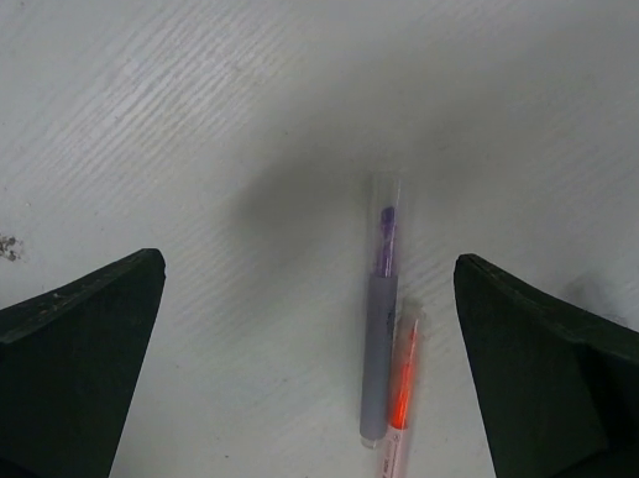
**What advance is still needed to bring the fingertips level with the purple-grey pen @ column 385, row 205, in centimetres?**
3.3 cm.

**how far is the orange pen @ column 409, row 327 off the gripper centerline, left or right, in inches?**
1.6 in right.

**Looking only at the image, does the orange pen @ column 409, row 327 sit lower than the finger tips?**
Yes.

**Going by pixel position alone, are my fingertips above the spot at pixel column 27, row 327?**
Yes.

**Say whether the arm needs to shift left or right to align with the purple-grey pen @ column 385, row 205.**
Right.

